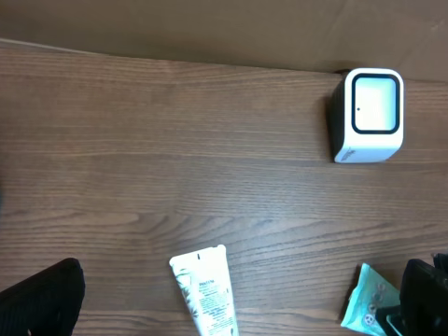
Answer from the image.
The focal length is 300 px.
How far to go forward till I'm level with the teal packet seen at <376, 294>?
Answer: Around 0.230 m
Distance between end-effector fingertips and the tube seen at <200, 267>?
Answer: Around 0.307 m
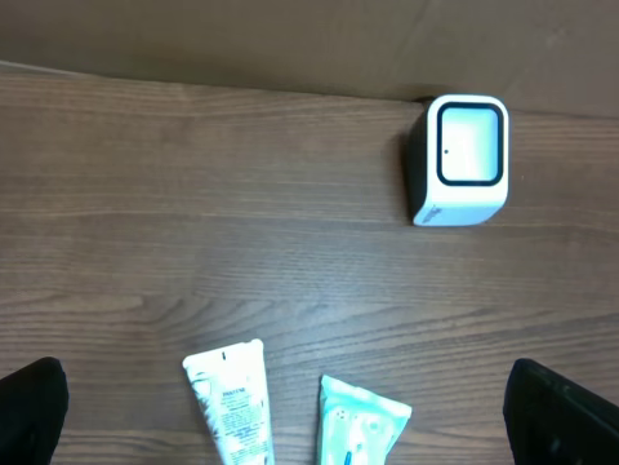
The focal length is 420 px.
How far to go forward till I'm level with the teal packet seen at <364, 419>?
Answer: Around 0.202 m
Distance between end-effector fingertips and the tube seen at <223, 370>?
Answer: Around 0.306 m
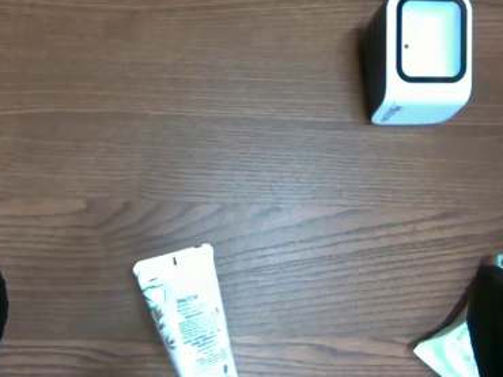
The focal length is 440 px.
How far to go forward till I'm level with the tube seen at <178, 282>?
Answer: Around 0.216 m
